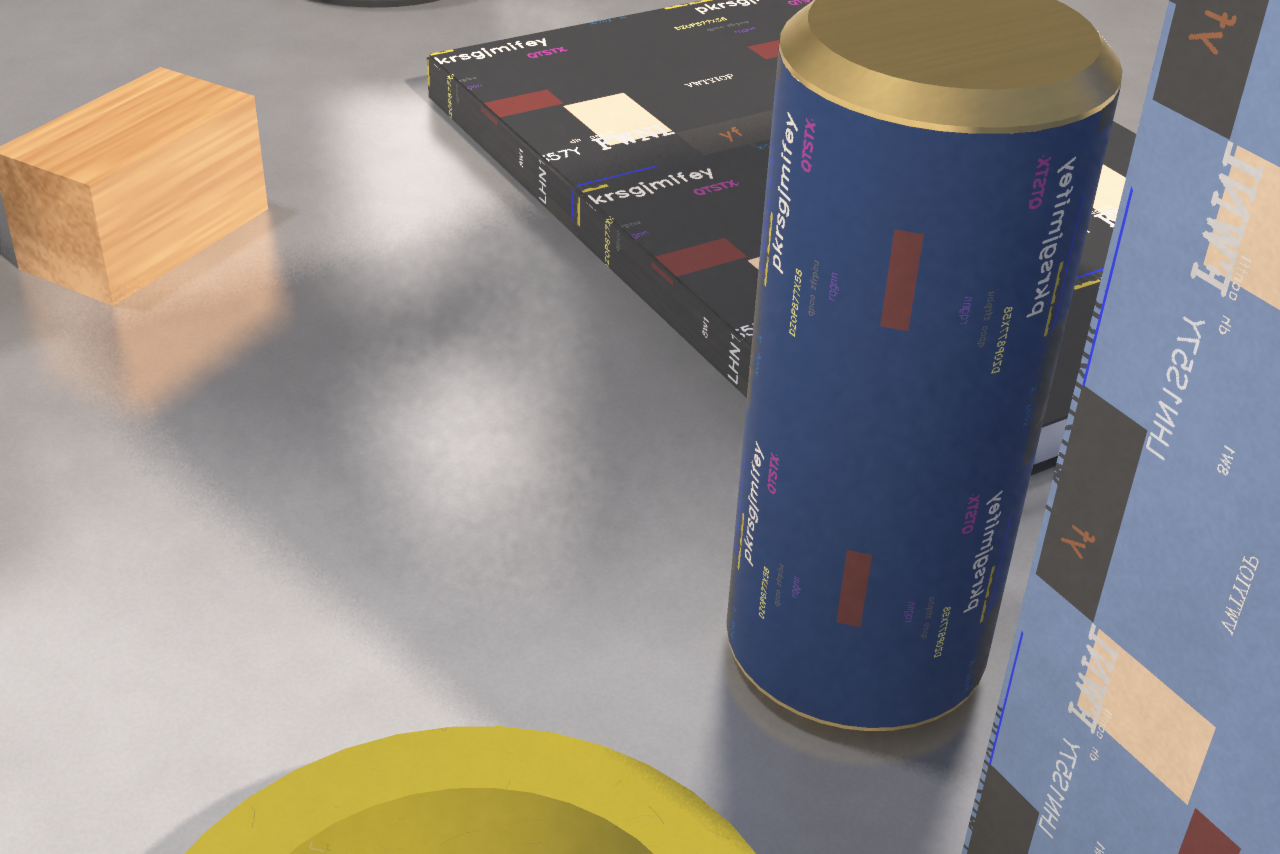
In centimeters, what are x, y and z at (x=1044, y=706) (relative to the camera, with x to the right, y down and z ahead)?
(5.3, 3.7, 20.8)

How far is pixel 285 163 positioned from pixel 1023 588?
265 millimetres

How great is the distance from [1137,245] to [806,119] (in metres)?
0.080

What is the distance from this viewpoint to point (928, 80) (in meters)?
0.228

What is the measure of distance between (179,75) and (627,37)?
0.155 m

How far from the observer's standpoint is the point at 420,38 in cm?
56.3

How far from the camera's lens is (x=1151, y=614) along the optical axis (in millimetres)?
185

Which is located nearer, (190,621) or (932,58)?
(932,58)

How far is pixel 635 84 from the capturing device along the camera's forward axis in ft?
1.649

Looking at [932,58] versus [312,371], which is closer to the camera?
[932,58]

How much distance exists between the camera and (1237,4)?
15.0cm

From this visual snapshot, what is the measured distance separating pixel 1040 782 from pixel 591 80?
33.8cm

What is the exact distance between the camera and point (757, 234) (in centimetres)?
42.9

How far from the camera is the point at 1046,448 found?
37.4 cm

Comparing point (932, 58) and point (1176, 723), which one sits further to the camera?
point (932, 58)

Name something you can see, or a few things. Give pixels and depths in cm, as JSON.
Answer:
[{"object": "can", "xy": [906, 340], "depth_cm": 24.8}]

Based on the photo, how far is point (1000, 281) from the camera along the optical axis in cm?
24.3

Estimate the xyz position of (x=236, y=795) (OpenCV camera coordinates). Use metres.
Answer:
(-0.074, 0.067, 0.289)
